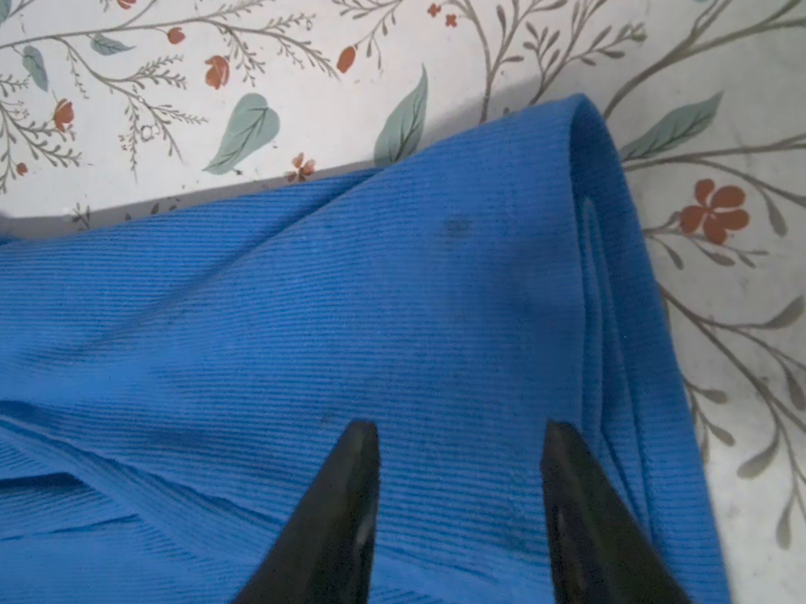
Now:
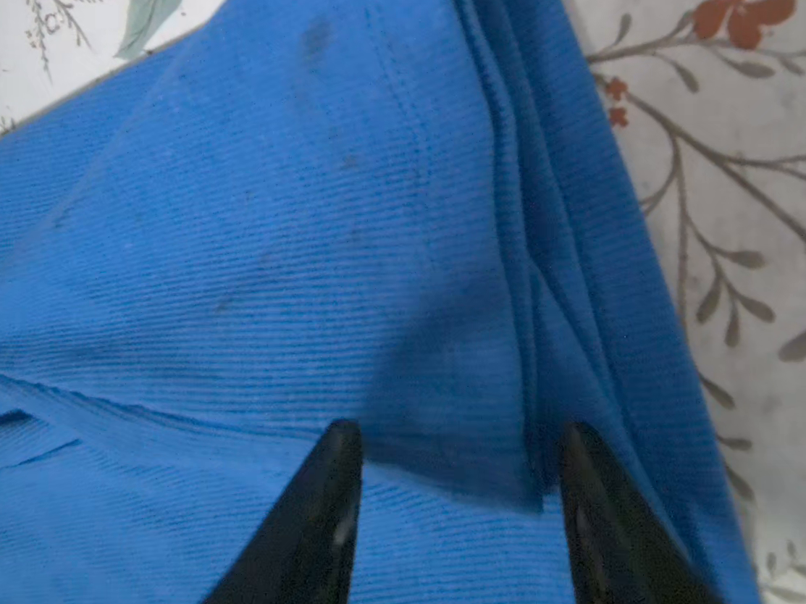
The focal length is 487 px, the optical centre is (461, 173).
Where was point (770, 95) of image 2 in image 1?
[731, 278]
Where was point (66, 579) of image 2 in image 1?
out of view
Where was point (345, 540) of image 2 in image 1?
on the gripper
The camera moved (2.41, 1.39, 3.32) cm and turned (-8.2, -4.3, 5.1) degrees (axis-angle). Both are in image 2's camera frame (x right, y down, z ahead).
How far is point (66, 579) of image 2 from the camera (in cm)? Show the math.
Match in image 1: out of view, so can't triangulate
Depth by eye ~ 16.2 cm
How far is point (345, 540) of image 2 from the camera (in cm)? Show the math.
Match in image 1: it moves with the camera, so can't triangulate
Depth by eye ~ 8.5 cm
